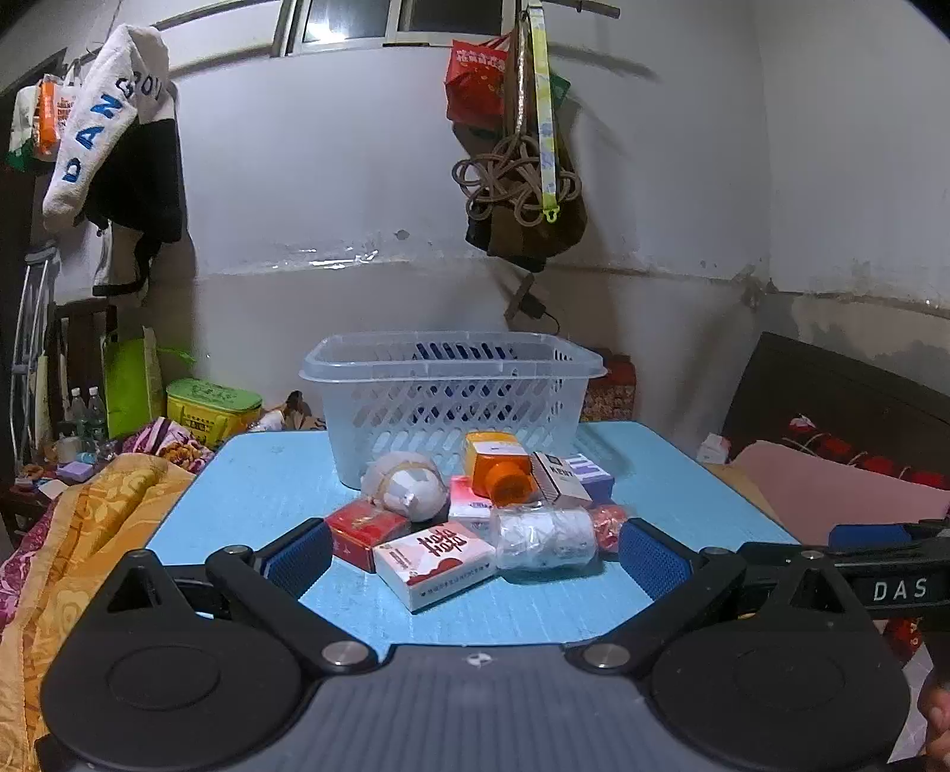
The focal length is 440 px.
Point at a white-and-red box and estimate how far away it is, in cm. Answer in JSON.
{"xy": [436, 561], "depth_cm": 27.2}
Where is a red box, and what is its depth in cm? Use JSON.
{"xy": [364, 527], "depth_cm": 30.9}
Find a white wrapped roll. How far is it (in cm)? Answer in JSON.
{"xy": [544, 537], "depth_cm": 28.2}
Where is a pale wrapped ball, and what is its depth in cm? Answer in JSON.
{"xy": [407, 484], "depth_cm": 32.5}
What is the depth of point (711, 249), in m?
1.153
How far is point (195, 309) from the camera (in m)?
1.064
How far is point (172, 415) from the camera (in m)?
0.993
